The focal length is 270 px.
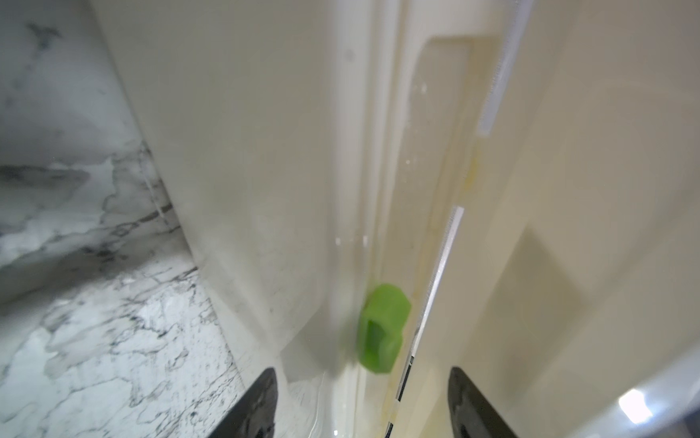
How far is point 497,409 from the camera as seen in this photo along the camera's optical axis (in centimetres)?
15.0

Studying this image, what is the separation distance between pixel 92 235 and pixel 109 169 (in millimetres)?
18

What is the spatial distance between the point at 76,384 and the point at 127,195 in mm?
62

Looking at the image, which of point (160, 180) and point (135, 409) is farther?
point (135, 409)

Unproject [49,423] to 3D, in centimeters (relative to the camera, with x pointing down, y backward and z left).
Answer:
(6.0, -8.5, 9.5)

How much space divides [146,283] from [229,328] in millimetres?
45

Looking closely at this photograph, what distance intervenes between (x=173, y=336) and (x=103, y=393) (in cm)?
2.5

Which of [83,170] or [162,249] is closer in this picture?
[83,170]

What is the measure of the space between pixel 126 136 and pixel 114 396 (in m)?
0.09

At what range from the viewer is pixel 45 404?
0.08m

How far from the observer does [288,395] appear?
0.423 feet

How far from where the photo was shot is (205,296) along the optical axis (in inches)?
4.59

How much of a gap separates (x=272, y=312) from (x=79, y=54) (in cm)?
8.4

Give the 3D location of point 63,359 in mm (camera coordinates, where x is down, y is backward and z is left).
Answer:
(40, -82, 87)

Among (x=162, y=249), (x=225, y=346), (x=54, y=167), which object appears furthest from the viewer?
(x=225, y=346)

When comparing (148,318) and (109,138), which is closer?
(109,138)

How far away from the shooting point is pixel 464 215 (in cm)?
10.4

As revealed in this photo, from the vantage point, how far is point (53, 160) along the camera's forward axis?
6.6 centimetres

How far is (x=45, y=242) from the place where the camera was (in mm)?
69

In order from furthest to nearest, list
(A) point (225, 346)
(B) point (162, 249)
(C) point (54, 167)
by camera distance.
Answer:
(A) point (225, 346)
(B) point (162, 249)
(C) point (54, 167)

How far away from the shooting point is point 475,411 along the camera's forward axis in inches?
2.97

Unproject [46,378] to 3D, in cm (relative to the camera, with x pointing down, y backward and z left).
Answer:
(4.4, -8.0, 9.0)

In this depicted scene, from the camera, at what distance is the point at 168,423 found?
0.410 feet
